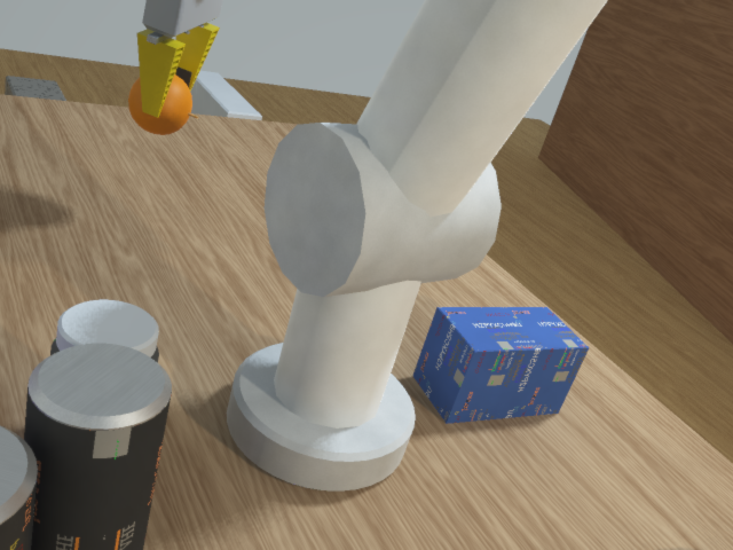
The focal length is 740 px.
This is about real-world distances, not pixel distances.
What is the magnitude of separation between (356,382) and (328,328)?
1.80 inches

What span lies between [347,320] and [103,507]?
18.0cm

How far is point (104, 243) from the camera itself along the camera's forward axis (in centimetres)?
72.9

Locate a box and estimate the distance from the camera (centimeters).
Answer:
(497,362), 59.9 centimeters

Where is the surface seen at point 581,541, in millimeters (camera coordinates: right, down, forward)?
(156, 194, 533)

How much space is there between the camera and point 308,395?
51.1 cm

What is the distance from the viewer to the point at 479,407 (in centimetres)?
62.0

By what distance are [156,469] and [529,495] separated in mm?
297

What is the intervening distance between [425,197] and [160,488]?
250 mm

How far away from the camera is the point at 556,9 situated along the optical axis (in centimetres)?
35.0

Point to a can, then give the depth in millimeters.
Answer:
(95, 446), 351 millimeters

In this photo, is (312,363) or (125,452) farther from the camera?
(312,363)

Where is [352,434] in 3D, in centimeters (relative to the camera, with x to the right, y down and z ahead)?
(-1.0, 11.1, 51.8)

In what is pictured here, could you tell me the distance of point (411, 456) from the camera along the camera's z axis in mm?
568

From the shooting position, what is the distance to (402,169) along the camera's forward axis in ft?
1.374

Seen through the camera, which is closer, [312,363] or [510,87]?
[510,87]

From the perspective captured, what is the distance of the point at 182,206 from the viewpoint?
84.4cm

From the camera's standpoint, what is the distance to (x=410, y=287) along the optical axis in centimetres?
48.2

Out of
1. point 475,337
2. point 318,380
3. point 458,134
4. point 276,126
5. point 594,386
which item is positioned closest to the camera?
point 458,134
